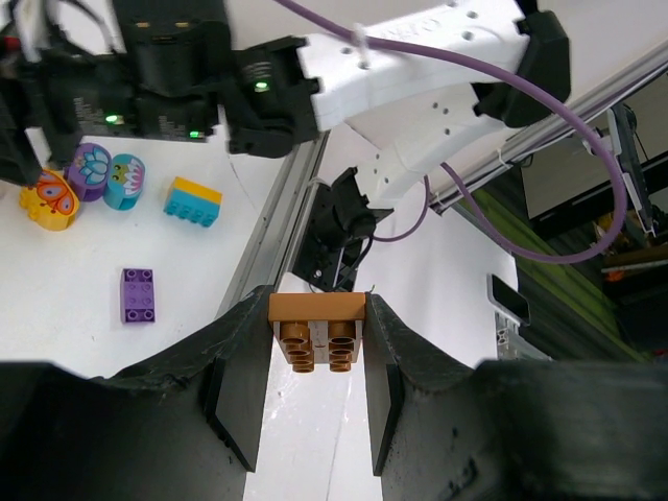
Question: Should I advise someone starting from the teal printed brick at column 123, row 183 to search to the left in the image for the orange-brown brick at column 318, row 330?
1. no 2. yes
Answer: 1.

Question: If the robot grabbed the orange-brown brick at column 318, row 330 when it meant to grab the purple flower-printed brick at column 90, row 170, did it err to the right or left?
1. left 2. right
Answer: 2.

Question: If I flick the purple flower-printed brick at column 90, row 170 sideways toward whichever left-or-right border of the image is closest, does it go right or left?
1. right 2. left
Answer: 2.

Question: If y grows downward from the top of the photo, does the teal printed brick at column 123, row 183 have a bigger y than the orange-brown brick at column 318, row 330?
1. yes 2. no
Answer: 2.

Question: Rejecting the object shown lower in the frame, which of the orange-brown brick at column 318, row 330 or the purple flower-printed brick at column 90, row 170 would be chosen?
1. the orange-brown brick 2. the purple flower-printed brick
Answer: 2.

